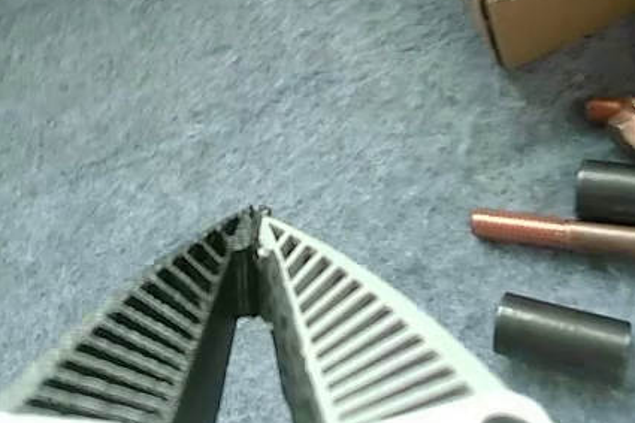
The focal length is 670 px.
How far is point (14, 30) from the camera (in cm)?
35.6
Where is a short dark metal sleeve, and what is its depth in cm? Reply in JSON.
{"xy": [547, 334], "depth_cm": 18.6}
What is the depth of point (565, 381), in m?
0.194
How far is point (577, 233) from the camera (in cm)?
19.8
